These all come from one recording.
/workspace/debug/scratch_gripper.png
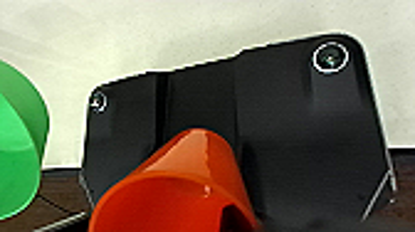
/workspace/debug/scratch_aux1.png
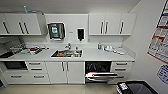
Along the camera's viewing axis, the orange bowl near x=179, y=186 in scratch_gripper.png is 161 millimetres out.
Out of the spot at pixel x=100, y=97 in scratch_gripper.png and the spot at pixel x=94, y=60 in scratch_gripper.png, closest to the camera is the spot at pixel x=100, y=97 in scratch_gripper.png.
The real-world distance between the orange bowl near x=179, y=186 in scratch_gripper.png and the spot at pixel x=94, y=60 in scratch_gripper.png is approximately 1016 millimetres.
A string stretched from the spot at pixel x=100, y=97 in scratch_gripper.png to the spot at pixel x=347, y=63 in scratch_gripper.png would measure 560 millimetres.
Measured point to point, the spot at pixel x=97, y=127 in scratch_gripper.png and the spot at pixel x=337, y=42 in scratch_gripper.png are 575 millimetres apart.
